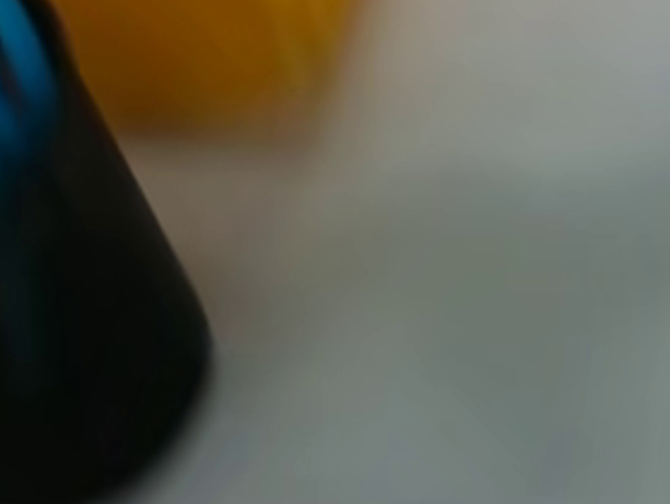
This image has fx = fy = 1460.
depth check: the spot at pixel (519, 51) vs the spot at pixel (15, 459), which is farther spot at pixel (519, 51)
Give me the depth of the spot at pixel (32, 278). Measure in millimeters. 282
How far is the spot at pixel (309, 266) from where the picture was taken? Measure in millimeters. 389
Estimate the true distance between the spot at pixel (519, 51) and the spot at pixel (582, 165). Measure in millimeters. 46
